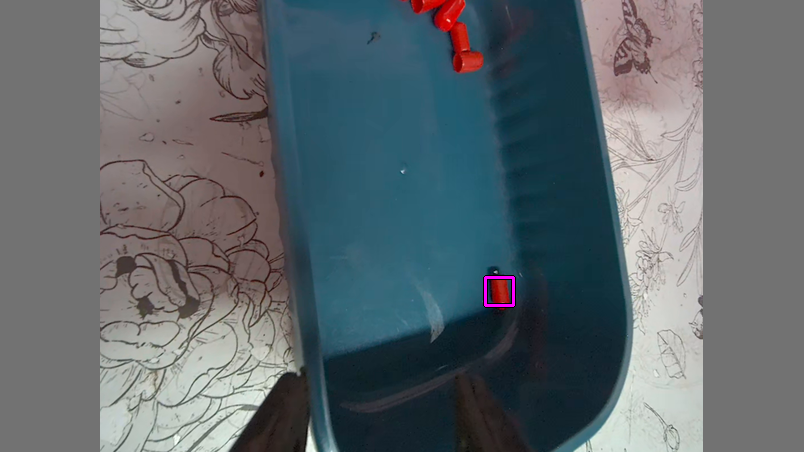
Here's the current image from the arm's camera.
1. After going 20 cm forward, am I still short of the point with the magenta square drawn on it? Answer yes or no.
no
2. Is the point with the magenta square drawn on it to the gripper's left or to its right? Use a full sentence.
With the gripper as reference, the point with the magenta square drawn on it sits to the right.
